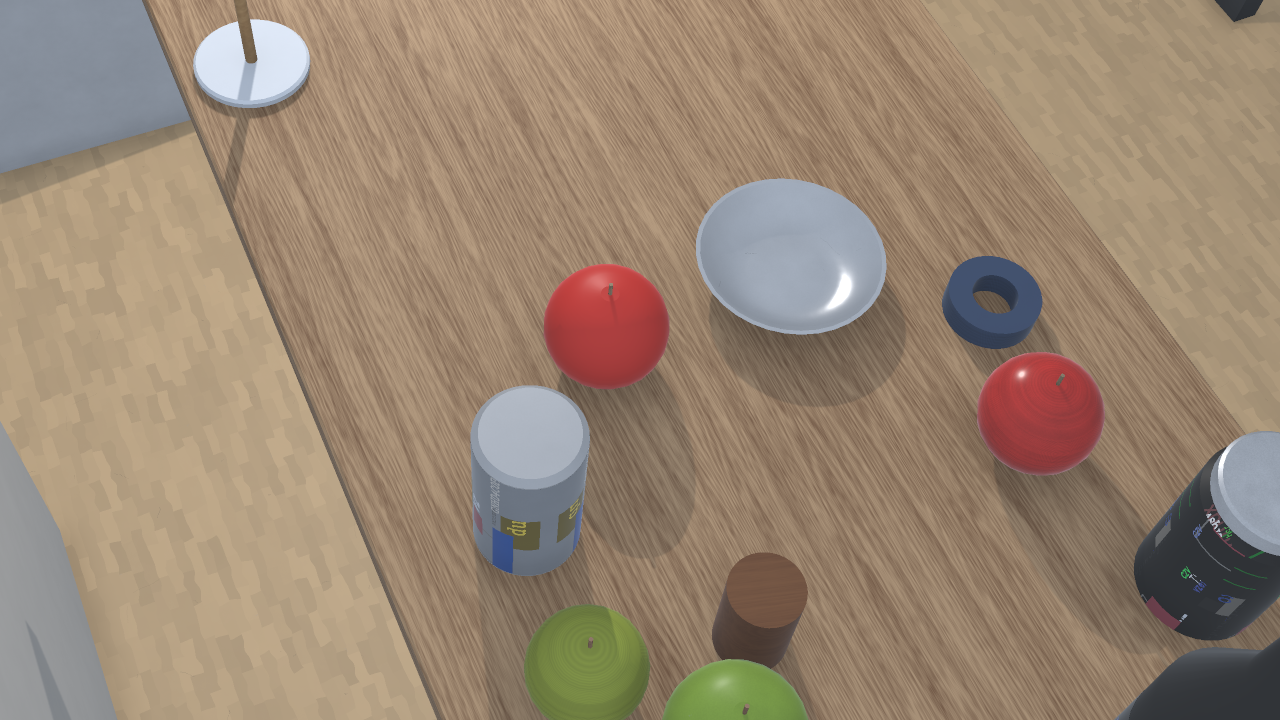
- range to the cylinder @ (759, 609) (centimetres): 85.9
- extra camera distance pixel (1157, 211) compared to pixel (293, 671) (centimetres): 49.4
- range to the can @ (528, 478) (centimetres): 83.2
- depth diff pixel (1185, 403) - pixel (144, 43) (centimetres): -109.3
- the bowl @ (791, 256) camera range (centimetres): 107.4
